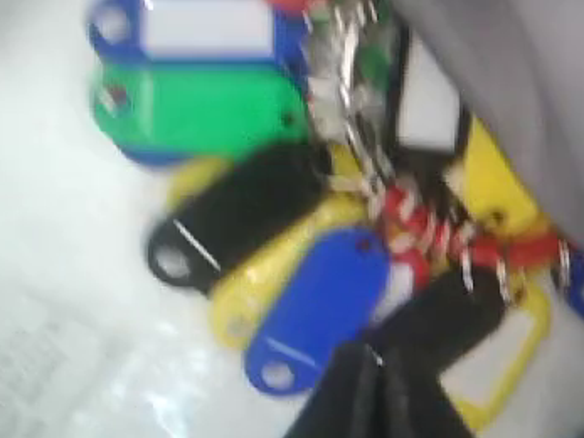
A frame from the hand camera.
sensor-to-surface at (244, 415) distance: 20.9 cm.
sensor-to-surface at (307, 7) distance: 19.4 cm.
sensor-to-surface at (312, 145) distance: 19.9 cm.
sensor-to-surface at (369, 90) distance: 19.8 cm.
sensor-to-surface at (266, 374) distance: 20.6 cm.
sensor-to-surface at (352, 19) distance: 19.5 cm.
the surface at (307, 7)–the surface at (312, 145) distance: 3.2 cm.
